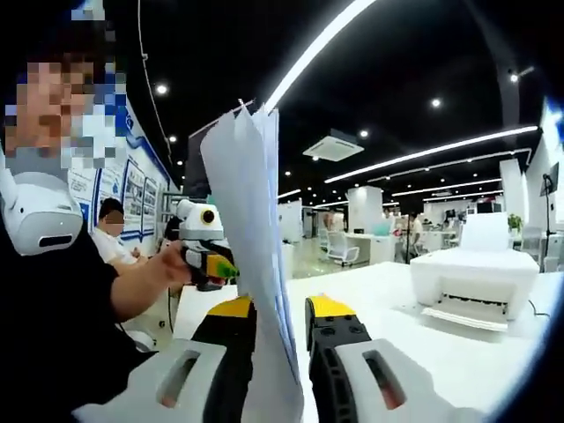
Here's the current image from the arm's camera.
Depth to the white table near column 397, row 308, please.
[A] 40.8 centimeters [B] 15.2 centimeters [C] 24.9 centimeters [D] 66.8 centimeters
[A]
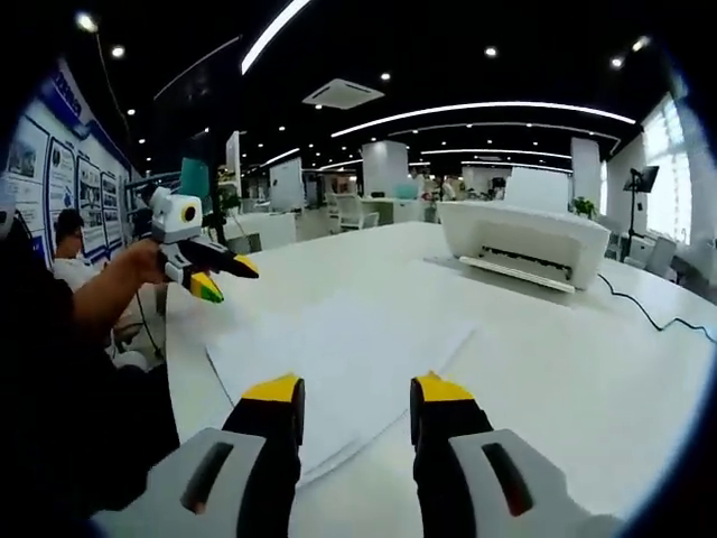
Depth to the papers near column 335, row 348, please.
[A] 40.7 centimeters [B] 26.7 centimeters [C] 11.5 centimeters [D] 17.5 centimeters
[B]
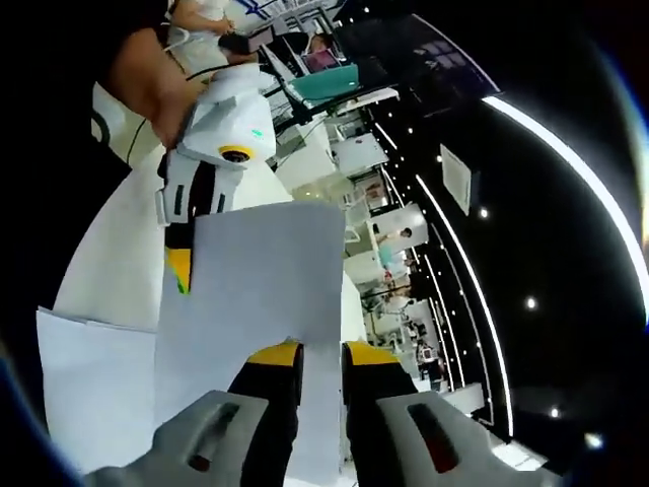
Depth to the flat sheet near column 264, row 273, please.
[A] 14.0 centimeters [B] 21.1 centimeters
[A]
